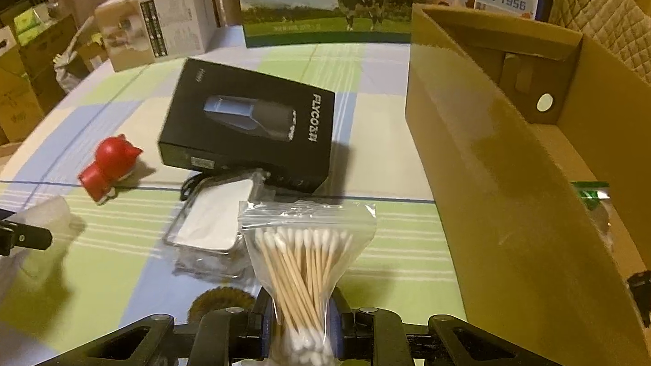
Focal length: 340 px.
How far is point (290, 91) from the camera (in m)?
0.254
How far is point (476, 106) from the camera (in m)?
0.159
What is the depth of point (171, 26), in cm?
46.7
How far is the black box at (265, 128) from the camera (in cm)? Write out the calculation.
Physical size ≈ 12.3 cm
Opposite edges: (168, 109), (331, 142)
Apparent size = √((331 - 168)² + (142 - 109)²) = 166 px
Depth = focal length × physical size / apparent size = 340 × 12.3 / 166 = 25.2 cm
